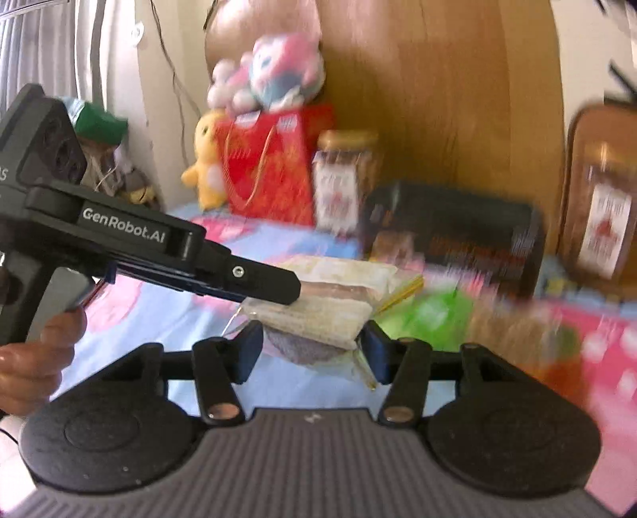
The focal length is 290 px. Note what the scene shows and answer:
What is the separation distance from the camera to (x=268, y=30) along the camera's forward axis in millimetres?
485

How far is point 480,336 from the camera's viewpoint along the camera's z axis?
0.186m

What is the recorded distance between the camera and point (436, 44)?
1.103 ft

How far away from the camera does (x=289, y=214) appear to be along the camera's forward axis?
494 mm

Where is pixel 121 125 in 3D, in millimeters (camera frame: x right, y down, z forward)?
(-585, -400, 720)

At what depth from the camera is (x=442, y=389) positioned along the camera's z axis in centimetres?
16.8

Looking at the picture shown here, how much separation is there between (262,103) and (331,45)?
171mm

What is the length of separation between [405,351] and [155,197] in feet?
2.757

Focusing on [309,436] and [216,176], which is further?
[216,176]

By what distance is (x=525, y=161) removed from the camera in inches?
13.42

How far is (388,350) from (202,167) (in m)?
0.602

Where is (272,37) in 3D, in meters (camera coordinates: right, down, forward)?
(-0.069, -0.398, 0.434)

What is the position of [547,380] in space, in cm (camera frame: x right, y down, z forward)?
(16.5, 8.7, 14.3)

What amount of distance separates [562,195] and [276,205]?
1.550 ft

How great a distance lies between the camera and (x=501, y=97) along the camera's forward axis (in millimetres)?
321

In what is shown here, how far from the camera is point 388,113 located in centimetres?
44.6

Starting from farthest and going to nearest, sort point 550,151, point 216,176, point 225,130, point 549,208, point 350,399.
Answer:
point 216,176
point 225,130
point 549,208
point 550,151
point 350,399

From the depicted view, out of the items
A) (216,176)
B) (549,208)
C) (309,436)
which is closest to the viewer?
(309,436)

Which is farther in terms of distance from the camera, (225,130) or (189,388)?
(225,130)

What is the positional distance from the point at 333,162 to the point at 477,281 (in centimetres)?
24.7

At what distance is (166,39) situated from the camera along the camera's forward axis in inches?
24.02

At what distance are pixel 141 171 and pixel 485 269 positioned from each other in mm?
906

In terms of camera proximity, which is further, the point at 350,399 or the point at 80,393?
the point at 350,399
